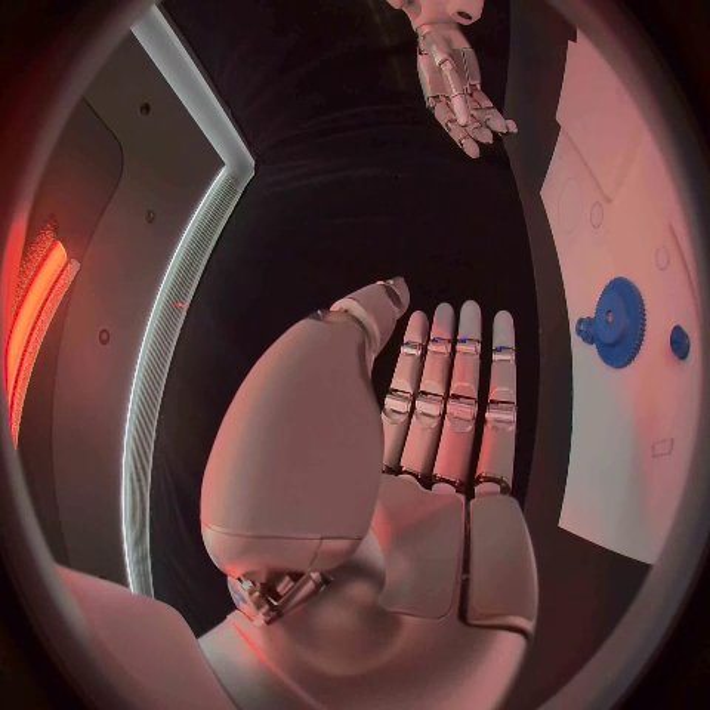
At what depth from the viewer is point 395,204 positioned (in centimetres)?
65.5

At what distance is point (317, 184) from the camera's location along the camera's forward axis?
84.3 cm

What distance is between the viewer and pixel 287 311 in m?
0.698

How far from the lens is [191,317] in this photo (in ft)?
3.041

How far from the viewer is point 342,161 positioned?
2.675ft

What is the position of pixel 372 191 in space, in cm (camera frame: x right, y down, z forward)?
(5.6, -53.3, 70.9)

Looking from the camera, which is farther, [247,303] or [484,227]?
[247,303]

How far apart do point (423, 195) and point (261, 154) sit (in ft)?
4.439

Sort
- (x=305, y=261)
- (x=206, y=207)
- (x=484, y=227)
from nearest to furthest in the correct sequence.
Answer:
(x=484, y=227) < (x=305, y=261) < (x=206, y=207)

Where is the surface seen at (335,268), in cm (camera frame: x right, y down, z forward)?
(-8.2, -24.5, 67.5)

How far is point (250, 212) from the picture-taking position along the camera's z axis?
1013 mm

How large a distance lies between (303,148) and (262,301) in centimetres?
89.6

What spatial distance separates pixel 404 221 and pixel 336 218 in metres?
0.282

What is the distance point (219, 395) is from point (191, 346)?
38.7 cm

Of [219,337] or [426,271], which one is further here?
[219,337]

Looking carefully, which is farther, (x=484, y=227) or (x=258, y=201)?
(x=258, y=201)

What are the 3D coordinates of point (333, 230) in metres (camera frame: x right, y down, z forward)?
(-0.097, -0.396, 0.726)

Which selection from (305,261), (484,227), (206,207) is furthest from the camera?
(206,207)

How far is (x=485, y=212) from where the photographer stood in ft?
1.730

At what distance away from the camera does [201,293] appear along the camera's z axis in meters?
0.963

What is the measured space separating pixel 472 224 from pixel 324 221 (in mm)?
567

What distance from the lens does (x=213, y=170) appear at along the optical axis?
0.984 metres

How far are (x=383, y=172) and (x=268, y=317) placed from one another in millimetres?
679
